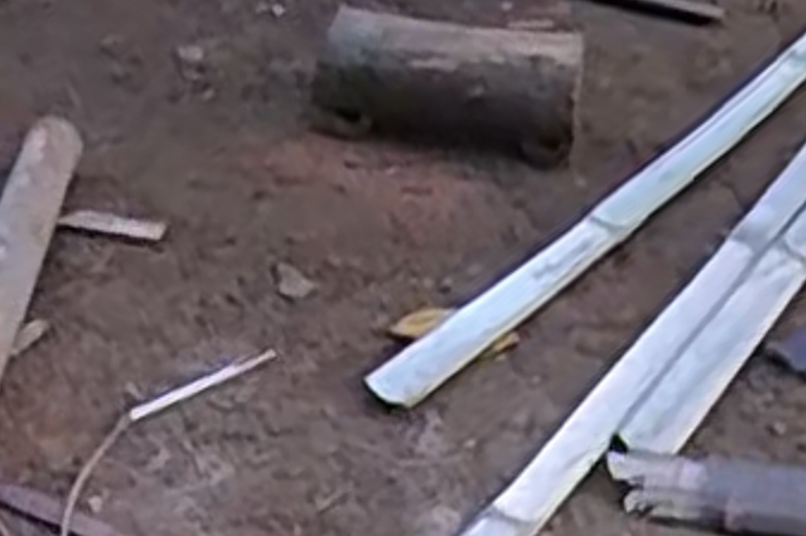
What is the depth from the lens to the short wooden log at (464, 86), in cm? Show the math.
Edges: (314, 68), (579, 100)
Actual span across the line of sight ≈ 30.7 cm
Span in the image = √((579 − 314)² + (100 − 68)²) = 267 px
Focal length ≈ 1480 px
Depth = focal length × actual span ÷ span in the image = 1480 × 30.7 ÷ 267 = 170.2 cm
